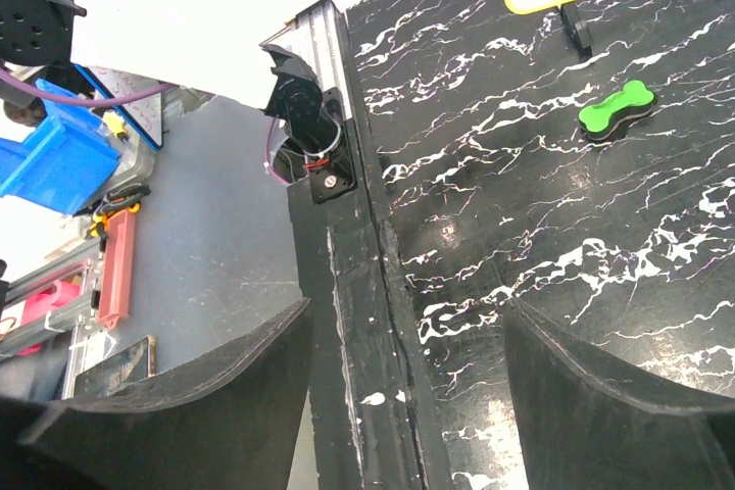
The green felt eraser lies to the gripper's right.
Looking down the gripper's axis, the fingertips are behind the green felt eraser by 33.1 cm.
